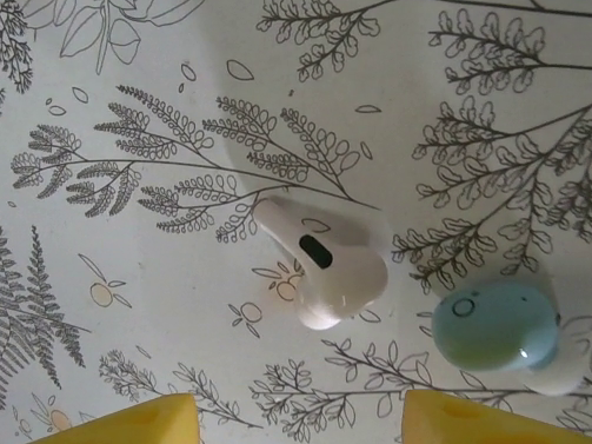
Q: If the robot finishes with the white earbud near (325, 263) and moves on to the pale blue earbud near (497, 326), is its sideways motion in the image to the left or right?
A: right
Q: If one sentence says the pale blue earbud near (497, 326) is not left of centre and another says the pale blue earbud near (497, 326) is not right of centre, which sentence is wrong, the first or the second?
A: the second
